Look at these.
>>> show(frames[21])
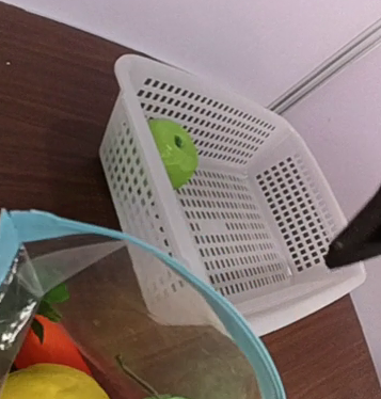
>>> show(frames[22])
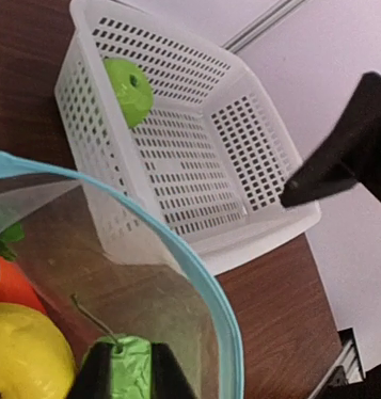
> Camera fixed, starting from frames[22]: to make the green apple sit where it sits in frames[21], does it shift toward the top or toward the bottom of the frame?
toward the bottom
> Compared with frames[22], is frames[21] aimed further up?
yes
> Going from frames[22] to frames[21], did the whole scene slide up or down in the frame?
down
